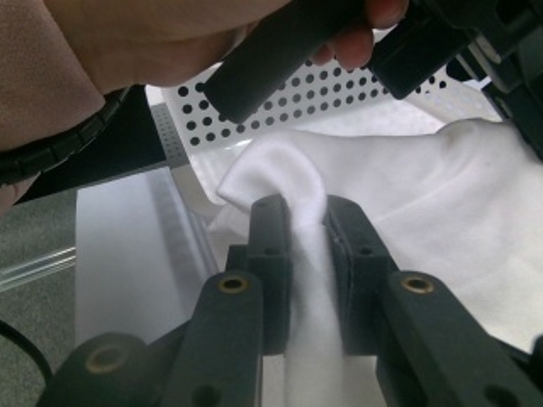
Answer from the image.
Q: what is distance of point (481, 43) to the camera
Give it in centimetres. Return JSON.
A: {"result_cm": 12.5}
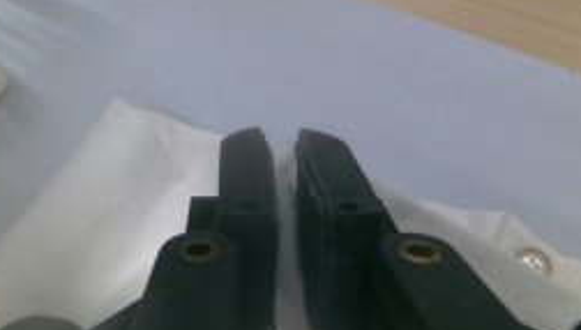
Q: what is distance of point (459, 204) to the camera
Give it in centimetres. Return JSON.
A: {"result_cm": 21.6}
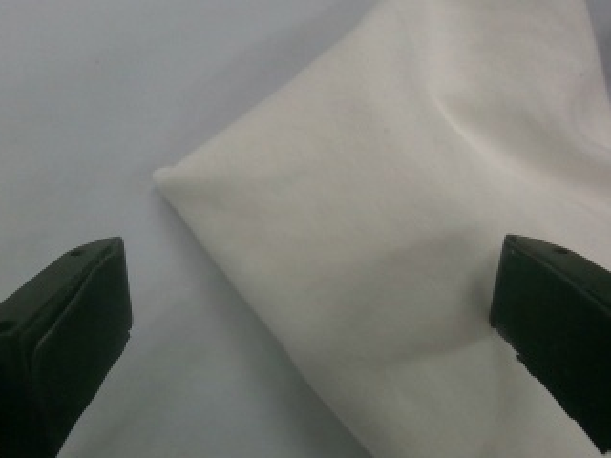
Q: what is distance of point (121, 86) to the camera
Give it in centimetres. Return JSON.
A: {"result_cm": 16.4}
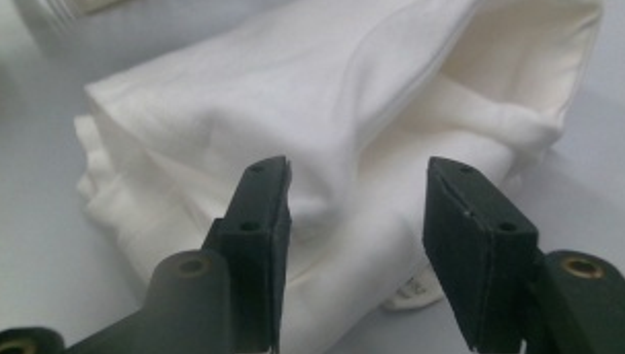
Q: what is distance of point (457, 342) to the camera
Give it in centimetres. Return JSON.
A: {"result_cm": 15.2}
